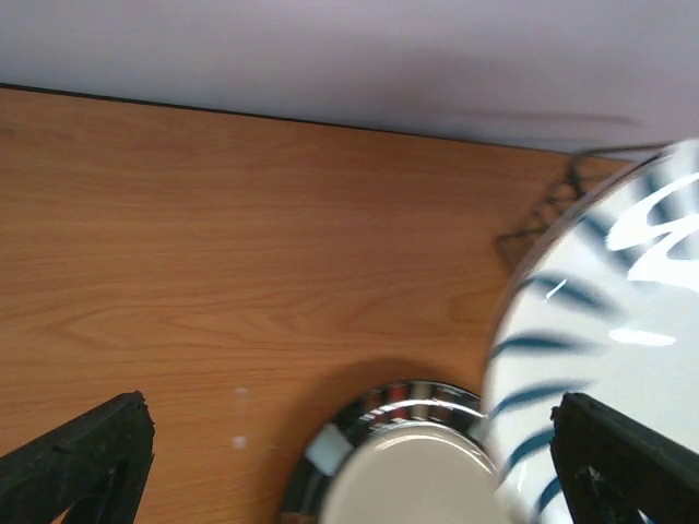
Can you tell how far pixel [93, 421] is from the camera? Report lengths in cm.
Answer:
Roughly 7.6 cm.
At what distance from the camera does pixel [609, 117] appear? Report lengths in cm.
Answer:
Roughly 50.0 cm.
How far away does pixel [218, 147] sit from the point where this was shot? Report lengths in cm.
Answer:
Roughly 38.3 cm.
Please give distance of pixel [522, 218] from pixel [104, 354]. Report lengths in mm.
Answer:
Roughly 420 mm.
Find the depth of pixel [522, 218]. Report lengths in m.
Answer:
Roughly 0.473 m.
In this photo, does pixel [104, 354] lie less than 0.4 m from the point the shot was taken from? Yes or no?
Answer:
Yes.
